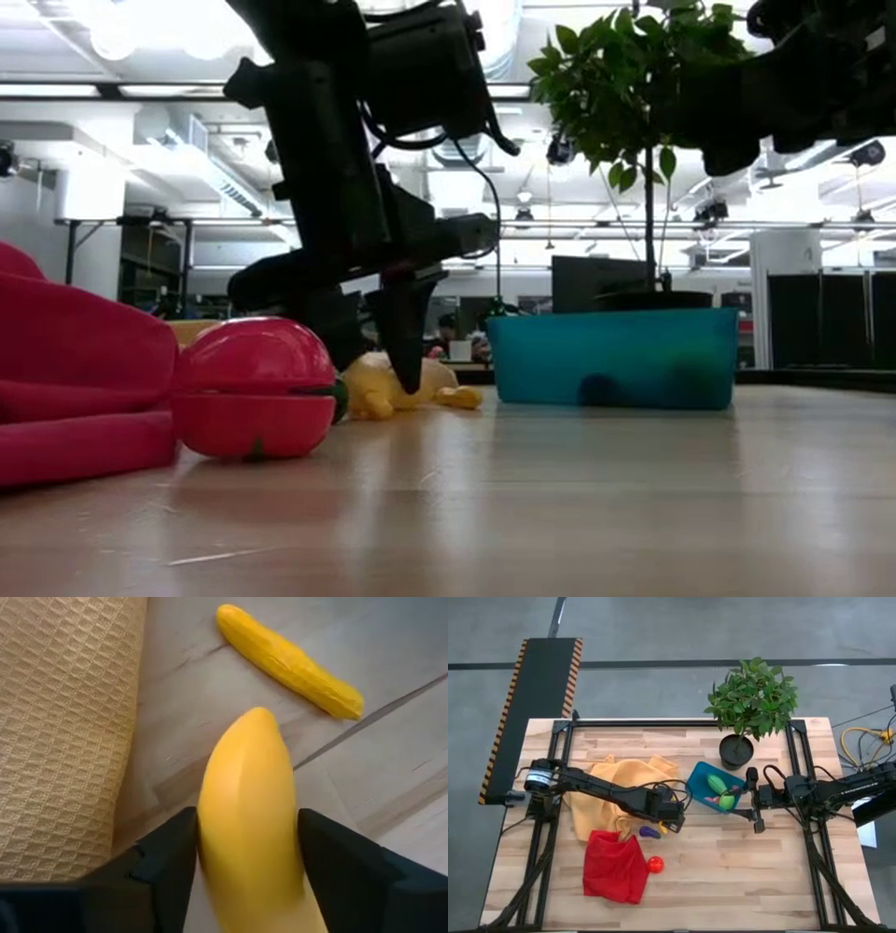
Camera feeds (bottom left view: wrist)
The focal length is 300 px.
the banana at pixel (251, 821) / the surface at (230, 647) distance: 9 cm.
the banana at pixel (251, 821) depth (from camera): 9 cm.
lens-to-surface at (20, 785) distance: 10 cm.
